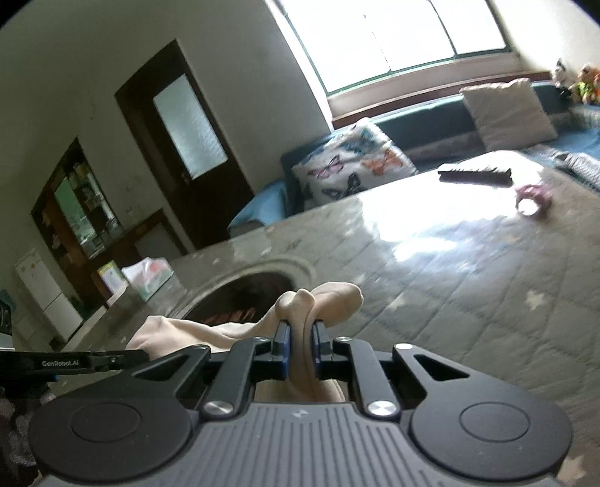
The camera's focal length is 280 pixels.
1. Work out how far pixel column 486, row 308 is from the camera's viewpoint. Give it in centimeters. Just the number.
21.1
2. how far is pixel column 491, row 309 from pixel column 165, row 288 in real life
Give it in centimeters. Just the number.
67.6
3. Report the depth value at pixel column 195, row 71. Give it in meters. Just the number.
1.749
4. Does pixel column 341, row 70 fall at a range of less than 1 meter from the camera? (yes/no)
No
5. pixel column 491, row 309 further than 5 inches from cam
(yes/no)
Yes
